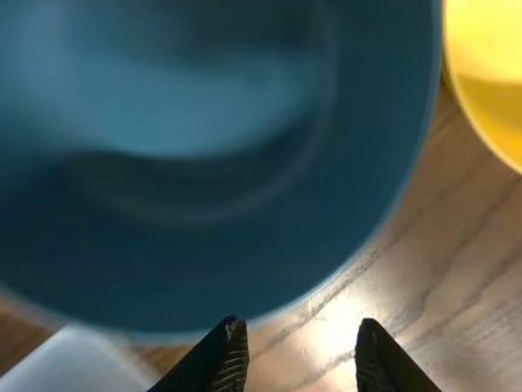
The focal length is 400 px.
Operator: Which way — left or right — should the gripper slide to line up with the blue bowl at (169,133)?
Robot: left
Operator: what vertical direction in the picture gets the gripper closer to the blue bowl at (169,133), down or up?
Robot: up
